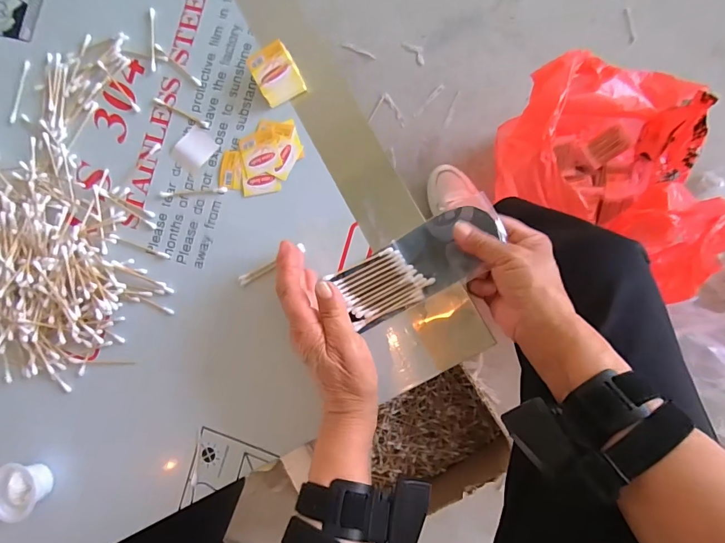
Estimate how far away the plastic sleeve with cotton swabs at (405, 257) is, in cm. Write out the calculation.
Edges: (346, 307), (501, 220)
Real size ≈ 16.3 cm
Apparent size = √((501 − 346)² + (307 − 220)²) = 178 px
Focal length ≈ 410 px
Distance from the camera = focal length × real size ÷ apparent size = 410 × 16.3 ÷ 178 = 37.5 cm
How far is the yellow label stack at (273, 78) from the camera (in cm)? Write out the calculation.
Edges: (261, 48), (290, 100)
Real size ≈ 5.9 cm
Apparent size = √((290 − 261)² + (100 − 48)²) = 60 px
Distance from the camera = focal length × real size ÷ apparent size = 410 × 5.9 ÷ 60 = 40.3 cm
